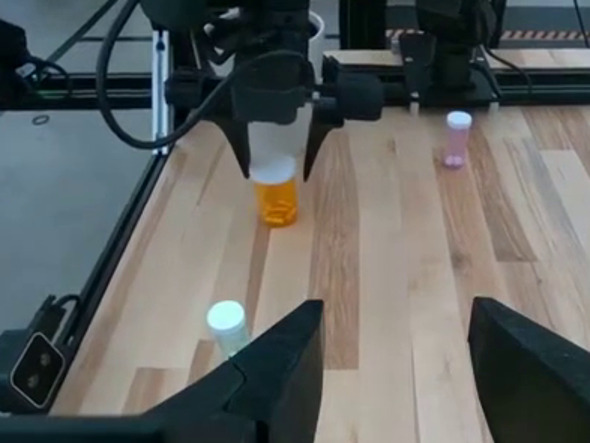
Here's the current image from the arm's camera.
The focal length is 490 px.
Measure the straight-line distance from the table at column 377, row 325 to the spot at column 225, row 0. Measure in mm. 271 mm
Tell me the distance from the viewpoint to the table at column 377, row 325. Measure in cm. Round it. 40 cm
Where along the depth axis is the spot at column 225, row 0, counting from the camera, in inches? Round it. 13 in
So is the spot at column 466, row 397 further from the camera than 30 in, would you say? No
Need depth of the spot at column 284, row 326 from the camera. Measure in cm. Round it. 9 cm
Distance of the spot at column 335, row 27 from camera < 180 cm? Yes
